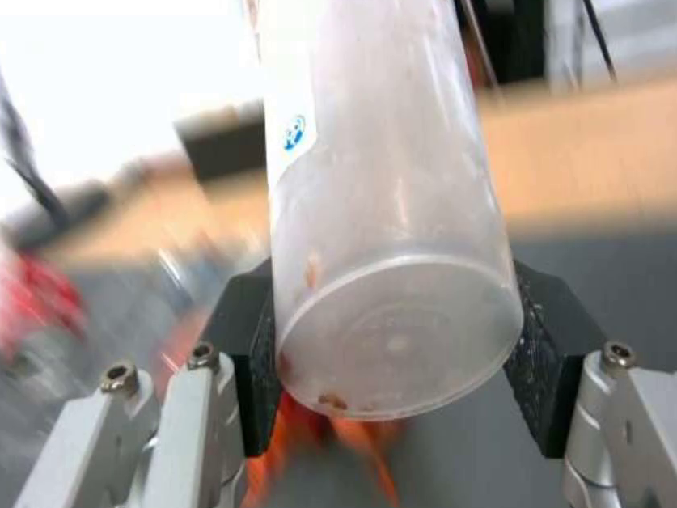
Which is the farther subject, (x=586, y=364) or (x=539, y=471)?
(x=539, y=471)

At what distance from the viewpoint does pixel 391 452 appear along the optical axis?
0.816ft

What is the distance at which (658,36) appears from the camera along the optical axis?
6.696 feet

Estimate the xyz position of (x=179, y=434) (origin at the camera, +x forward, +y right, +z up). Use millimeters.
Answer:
(69, -27, -24)

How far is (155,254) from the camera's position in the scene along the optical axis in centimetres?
56.2

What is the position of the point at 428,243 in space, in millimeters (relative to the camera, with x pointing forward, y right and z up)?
(84, 19, 2)

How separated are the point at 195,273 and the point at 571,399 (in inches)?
18.03

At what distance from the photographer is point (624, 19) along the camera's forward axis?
6.761 feet

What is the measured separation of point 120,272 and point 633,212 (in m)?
0.606

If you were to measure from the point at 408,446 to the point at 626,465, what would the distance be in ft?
0.613

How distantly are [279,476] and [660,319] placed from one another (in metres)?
0.271

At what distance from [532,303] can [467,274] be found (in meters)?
0.026

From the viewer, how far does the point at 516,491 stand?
209 mm

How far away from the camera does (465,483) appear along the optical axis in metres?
0.222

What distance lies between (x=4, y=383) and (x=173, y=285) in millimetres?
178

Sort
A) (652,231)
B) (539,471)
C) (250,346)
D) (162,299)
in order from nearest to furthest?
(250,346)
(539,471)
(652,231)
(162,299)

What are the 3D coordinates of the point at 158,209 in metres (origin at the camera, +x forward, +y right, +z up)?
(0.678, -0.304, 0.057)

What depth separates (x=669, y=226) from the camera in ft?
1.052

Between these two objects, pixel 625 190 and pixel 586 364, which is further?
pixel 625 190

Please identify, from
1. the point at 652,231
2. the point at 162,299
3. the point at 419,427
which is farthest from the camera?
the point at 162,299

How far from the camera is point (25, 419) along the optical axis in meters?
0.375

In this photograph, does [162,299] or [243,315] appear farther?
[162,299]

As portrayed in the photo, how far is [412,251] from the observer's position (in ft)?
0.272
